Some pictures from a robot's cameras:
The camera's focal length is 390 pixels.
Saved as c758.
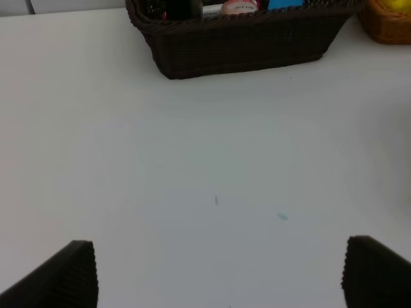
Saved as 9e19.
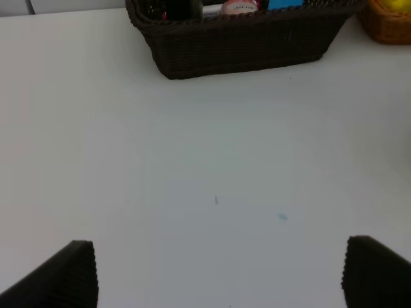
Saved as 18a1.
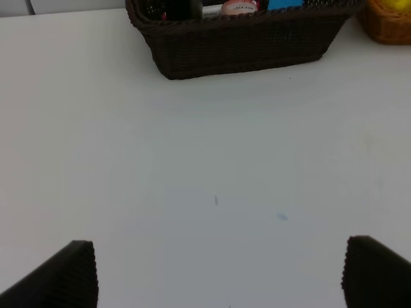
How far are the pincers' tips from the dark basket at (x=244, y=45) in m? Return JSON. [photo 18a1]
{"estimate_m": 0.401}
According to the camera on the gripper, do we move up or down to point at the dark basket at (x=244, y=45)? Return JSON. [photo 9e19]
{"estimate": "up"}
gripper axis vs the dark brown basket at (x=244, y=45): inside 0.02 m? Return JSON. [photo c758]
{"estimate": false}
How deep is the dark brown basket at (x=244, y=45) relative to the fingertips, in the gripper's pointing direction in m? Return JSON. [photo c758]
{"estimate_m": 0.398}
